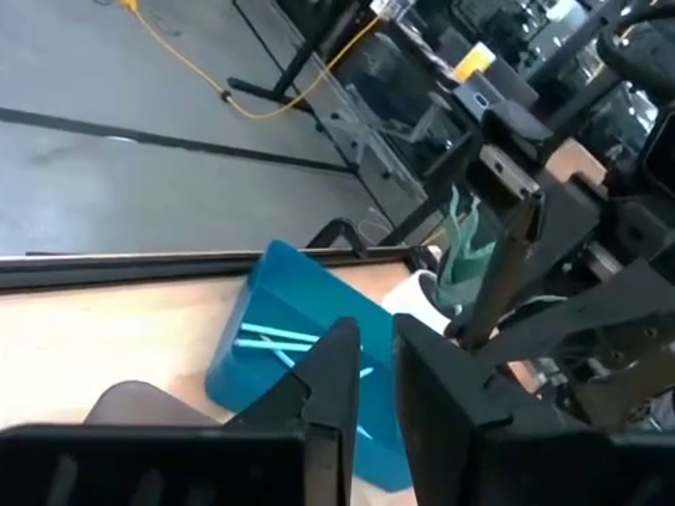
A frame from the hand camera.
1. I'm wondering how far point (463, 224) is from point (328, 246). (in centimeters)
About 23.3 centimeters, straight-line.
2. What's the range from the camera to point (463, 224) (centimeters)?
It's roughly 59.1 centimeters from the lens.
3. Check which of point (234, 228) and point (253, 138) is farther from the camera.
Farther: point (253, 138)
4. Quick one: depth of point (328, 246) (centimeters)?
I'd estimate 74.1 centimeters.
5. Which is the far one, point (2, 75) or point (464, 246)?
It would be point (2, 75).
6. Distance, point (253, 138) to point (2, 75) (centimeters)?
About 119.6 centimeters, straight-line.
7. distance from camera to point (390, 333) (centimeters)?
Depth: 57.2 centimeters.
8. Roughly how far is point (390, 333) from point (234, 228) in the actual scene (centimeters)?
I'd say 149.0 centimeters.
